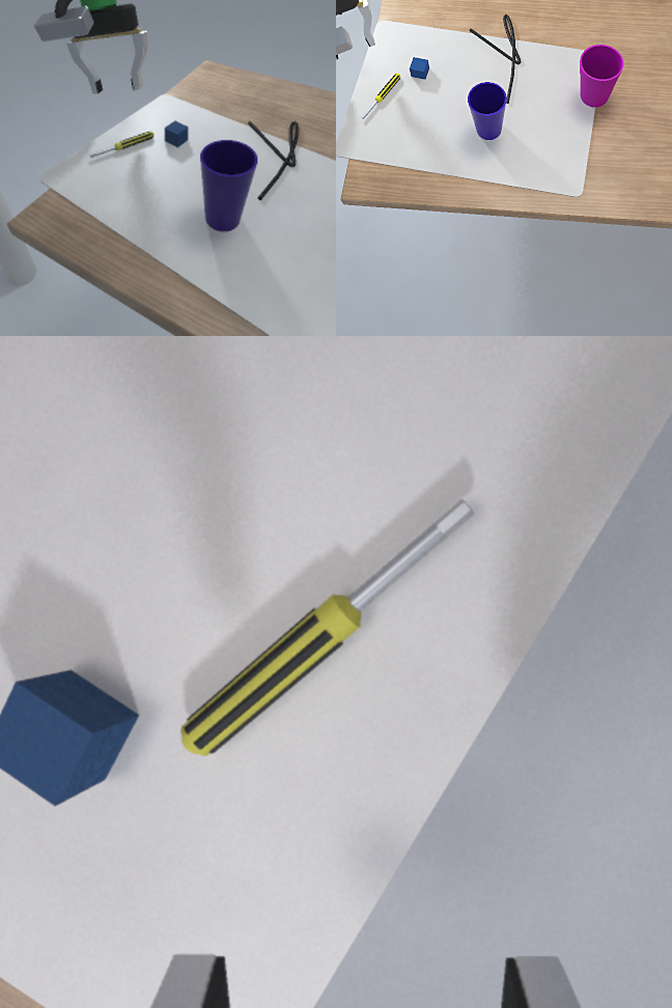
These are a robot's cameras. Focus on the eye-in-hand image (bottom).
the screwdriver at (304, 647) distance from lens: 18.8 centimeters
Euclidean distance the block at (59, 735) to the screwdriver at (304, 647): 7.8 centimeters
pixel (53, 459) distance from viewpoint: 21.1 centimeters
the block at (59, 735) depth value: 19.4 centimeters
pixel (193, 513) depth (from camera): 20.3 centimeters
